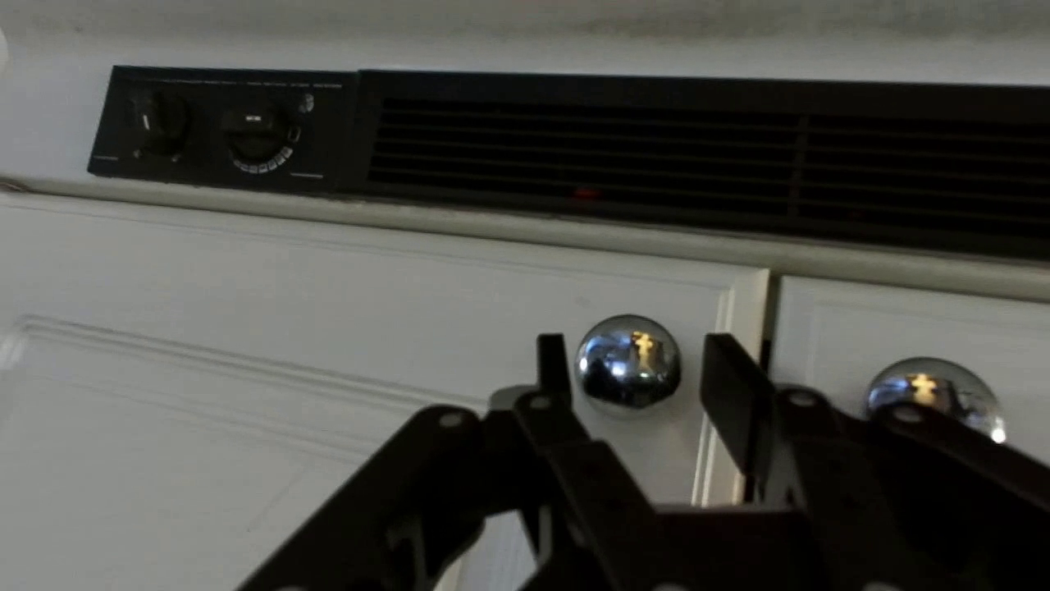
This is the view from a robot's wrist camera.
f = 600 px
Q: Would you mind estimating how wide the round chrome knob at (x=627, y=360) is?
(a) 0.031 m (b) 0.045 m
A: a
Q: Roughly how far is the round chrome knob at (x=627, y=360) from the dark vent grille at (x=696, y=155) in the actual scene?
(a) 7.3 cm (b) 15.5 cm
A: a
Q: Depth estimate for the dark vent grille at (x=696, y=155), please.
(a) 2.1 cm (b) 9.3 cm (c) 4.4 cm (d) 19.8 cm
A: d
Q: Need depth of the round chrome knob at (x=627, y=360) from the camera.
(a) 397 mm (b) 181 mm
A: b
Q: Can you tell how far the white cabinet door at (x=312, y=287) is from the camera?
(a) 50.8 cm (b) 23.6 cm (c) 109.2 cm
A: b
